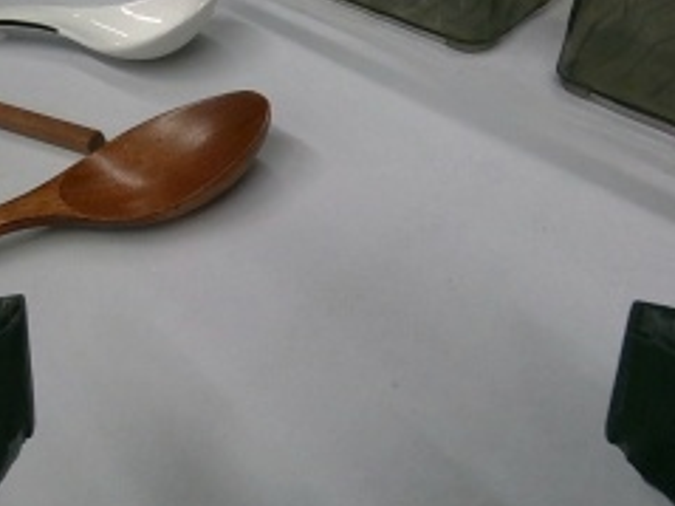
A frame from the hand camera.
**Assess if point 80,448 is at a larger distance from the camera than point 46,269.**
Nope.

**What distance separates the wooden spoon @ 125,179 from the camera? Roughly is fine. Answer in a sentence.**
It's roughly 17 centimetres from the lens.

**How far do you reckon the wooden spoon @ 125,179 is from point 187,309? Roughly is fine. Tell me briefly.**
4 centimetres

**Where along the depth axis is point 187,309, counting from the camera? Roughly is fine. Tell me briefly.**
16 centimetres from the camera.

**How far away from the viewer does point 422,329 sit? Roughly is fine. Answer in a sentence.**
The depth is 15 centimetres.

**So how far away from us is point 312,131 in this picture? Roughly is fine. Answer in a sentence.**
It's roughly 20 centimetres from the lens.

